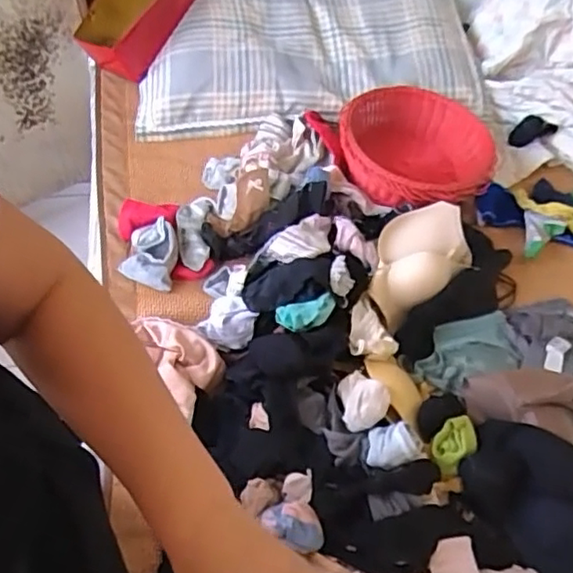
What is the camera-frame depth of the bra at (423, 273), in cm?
99.1
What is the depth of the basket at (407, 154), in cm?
113.2
